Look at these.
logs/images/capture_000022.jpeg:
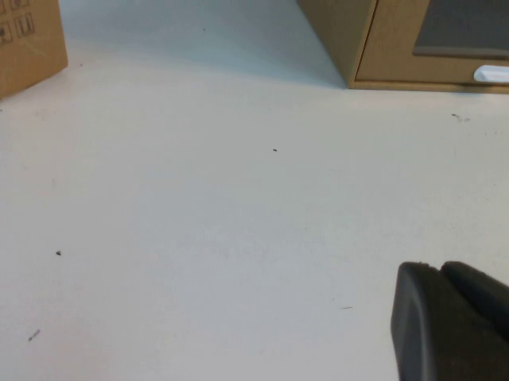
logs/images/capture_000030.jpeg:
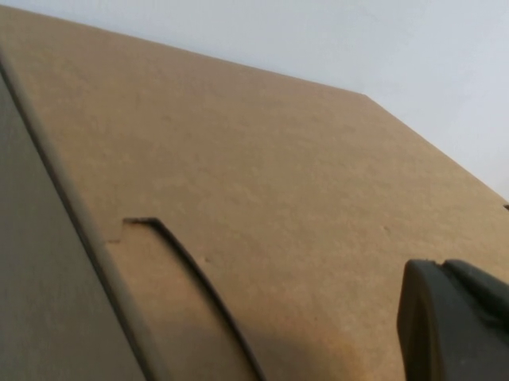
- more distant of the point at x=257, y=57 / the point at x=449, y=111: point at x=449, y=111
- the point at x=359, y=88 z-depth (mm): 481
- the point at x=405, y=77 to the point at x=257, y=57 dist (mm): 181
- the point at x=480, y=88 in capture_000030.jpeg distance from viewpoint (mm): 569
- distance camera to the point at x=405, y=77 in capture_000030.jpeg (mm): 503
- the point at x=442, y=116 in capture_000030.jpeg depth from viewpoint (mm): 568
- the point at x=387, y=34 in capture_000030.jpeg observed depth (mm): 458
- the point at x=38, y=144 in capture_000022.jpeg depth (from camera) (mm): 345
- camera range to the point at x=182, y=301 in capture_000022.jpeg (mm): 246
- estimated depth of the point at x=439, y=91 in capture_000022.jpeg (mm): 445
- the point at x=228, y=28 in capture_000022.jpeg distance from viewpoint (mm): 534
